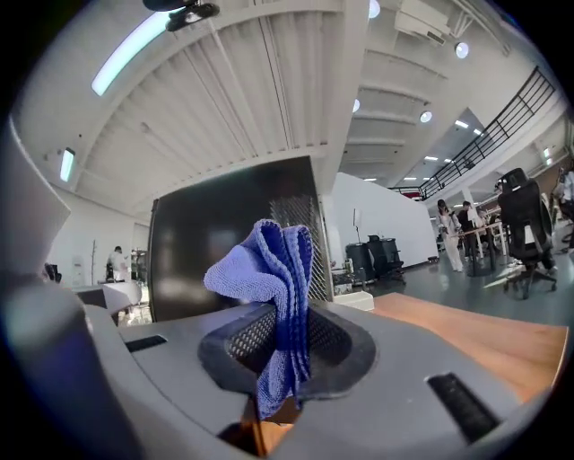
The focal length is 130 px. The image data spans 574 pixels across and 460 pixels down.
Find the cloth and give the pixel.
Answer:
(270, 279)

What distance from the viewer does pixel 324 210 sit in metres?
3.503

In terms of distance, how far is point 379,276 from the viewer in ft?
9.332

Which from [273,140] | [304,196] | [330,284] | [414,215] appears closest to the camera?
[330,284]

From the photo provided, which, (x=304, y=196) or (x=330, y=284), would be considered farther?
(x=304, y=196)

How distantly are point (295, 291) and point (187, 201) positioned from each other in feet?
0.852

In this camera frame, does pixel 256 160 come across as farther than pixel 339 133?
Yes

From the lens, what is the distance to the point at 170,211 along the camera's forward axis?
0.222m

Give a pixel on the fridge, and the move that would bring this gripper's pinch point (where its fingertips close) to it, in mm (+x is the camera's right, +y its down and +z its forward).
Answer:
(225, 243), offset (-90, -34, 83)

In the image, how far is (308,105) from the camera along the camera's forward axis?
139.7 cm

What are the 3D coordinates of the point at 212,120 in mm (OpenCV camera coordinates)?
(-1072, -1504, 1378)

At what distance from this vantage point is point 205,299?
0.572ft

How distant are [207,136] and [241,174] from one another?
7.366ft

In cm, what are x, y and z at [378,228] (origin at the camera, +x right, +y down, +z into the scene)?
(249.6, -8.0, 349.0)

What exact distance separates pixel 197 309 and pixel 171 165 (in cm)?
304.0

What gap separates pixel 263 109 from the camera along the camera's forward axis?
1.386m

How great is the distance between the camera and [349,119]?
1.350 m

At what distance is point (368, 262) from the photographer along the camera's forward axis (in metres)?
3.021

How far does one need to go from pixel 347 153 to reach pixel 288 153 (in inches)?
151.26
